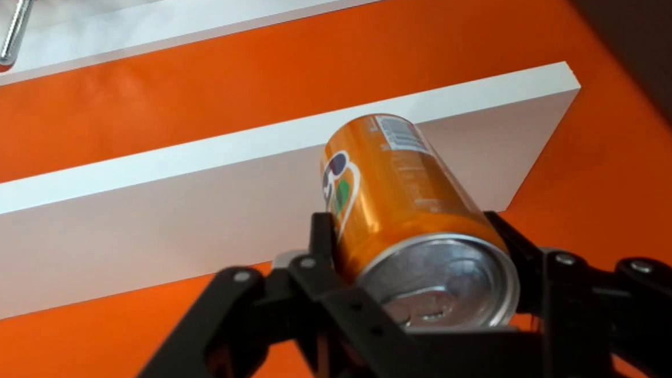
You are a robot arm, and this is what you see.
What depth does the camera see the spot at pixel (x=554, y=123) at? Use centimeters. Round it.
32 centimeters

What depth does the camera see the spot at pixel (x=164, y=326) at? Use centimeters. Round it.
44 centimeters

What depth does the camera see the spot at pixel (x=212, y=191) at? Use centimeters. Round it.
31 centimeters

